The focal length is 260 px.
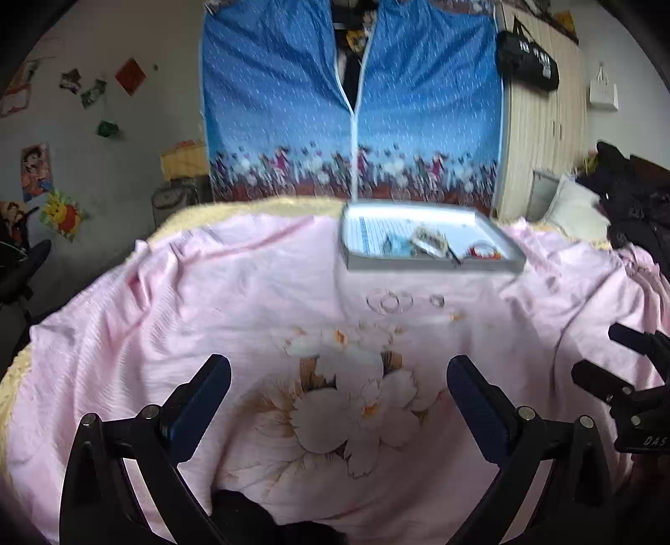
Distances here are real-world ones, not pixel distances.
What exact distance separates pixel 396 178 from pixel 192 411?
1215 millimetres

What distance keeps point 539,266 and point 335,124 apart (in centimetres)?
99.8

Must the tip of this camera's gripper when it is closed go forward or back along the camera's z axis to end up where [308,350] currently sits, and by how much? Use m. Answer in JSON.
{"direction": "forward", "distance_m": 0.074}

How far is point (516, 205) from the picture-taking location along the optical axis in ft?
3.868

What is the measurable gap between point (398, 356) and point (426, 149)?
3.652 ft

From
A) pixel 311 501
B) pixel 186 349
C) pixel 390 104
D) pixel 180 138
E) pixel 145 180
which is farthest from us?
pixel 180 138

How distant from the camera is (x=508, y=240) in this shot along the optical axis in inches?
17.87

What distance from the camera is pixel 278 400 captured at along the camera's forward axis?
16.5cm

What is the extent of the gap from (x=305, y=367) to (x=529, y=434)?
16.4 centimetres

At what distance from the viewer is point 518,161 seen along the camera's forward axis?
103.8 centimetres

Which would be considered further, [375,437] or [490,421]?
[375,437]

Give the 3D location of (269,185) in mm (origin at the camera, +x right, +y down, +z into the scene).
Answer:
(-333, -482, 1181)

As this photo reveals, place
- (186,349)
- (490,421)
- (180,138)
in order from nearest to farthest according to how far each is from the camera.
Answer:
(490,421) → (186,349) → (180,138)

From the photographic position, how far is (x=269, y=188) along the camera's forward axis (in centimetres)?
118.9

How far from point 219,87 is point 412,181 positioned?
3.570 ft

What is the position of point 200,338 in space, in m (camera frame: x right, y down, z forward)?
(-0.123, 0.051, 0.205)

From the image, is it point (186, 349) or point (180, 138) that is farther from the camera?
point (180, 138)

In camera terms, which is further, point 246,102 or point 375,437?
point 246,102

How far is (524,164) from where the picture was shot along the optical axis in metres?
1.039

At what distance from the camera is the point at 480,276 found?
388 mm

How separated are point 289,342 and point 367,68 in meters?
1.226

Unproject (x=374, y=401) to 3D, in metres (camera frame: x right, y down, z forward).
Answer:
(0.028, 0.088, 0.174)

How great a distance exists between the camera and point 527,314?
0.942 feet

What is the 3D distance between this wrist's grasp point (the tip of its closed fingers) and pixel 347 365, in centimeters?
7.4

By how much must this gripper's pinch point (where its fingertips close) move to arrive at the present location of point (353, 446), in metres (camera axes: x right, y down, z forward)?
(0.012, 0.076, 0.019)

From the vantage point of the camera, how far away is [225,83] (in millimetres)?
899

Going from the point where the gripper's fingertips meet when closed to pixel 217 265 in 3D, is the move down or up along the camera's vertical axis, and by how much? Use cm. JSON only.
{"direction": "up", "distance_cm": 6.0}
